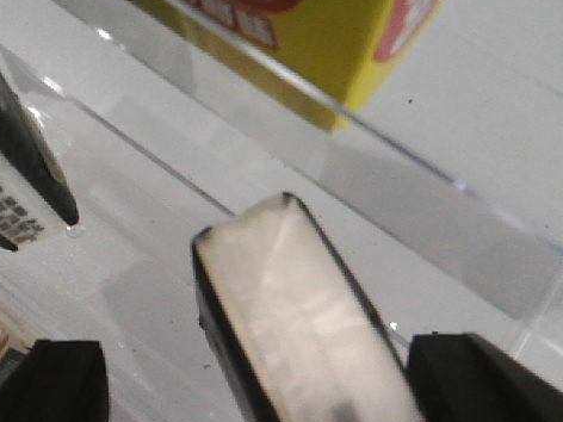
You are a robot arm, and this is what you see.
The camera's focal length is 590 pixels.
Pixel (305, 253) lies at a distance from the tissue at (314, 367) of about 20 mm.
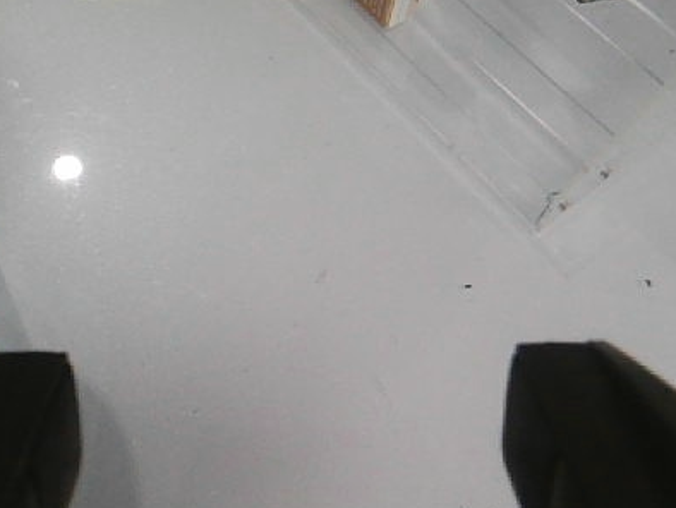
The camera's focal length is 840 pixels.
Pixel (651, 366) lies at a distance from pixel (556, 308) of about 47 mm.
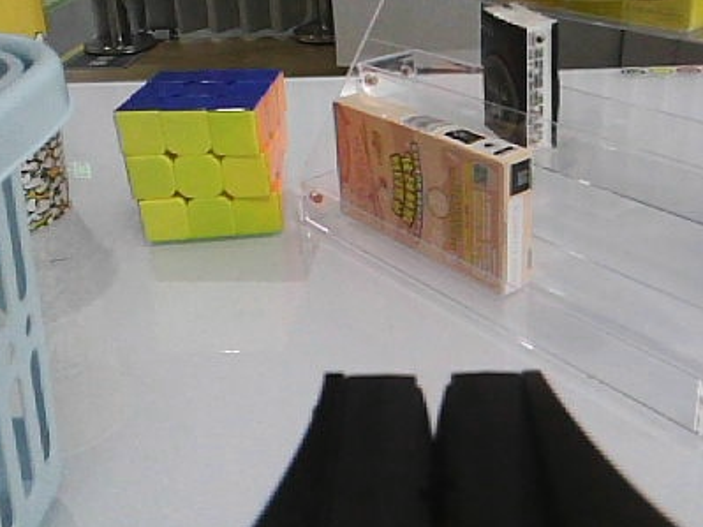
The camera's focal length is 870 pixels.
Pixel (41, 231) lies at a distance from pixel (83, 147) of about 163 mm.
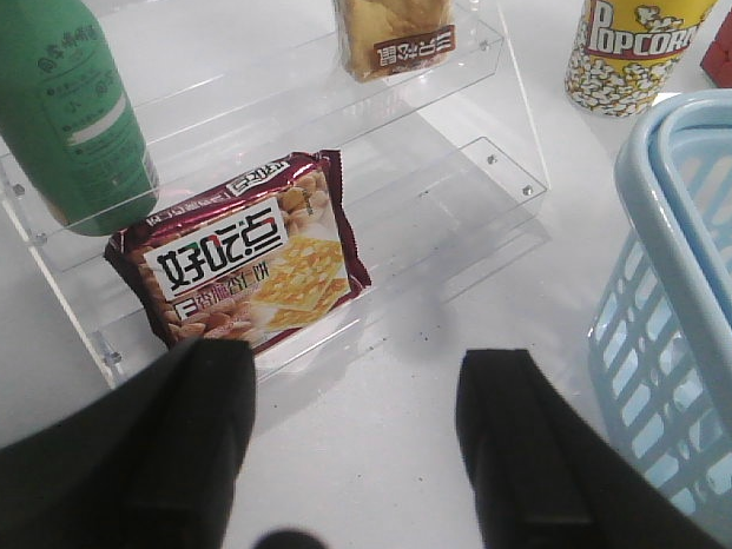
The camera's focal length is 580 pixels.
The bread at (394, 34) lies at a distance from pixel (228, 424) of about 353 mm.
